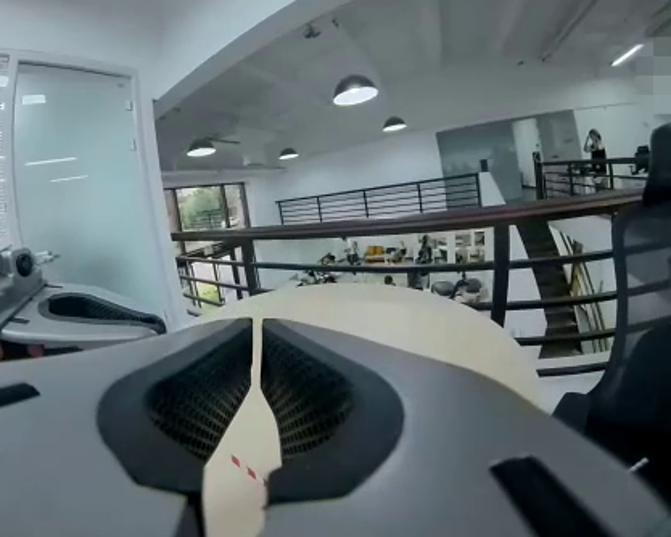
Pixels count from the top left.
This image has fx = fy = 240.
The z-distance from the camera to pixel <169, 71> is 1.18 m.
The z-distance from the camera to pixel <435, 74> is 4.88 m.
The z-distance from the camera to pixel <285, 89> is 4.28 m.
The z-distance from the camera to pixel <345, 229> is 1.20 m.
The z-distance from the camera to pixel <489, 166> is 5.91 m.
The z-distance from the camera to pixel <190, 163> is 4.55 m.
Pixel <285, 89> and pixel <345, 229> sit about 4.87 m from each other.
The estimated depth of pixel <403, 147> from the camera is 6.33 m.
